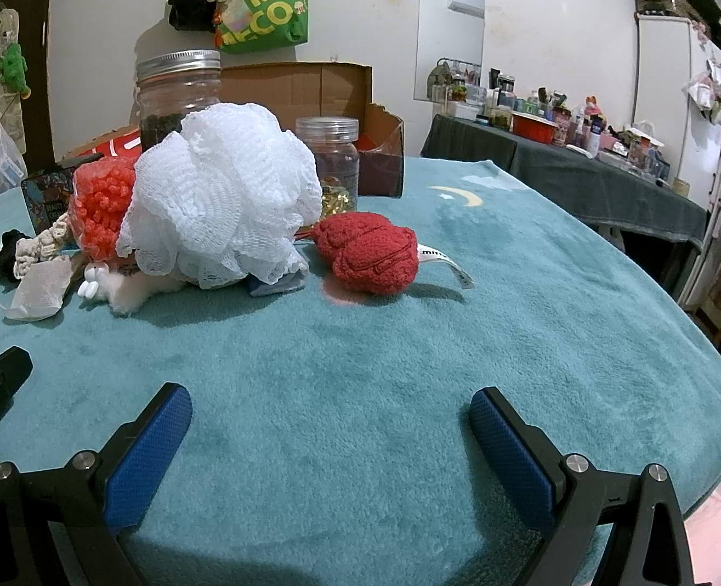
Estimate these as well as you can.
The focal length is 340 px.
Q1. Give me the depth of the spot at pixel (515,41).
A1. 1065 millimeters

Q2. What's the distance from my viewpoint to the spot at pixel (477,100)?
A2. 1157 millimeters

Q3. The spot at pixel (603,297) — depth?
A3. 182 millimeters

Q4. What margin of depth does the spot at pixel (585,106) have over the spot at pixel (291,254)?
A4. 1062 millimeters

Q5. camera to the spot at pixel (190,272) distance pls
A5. 129 millimeters

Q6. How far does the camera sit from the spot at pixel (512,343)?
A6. 142 millimeters

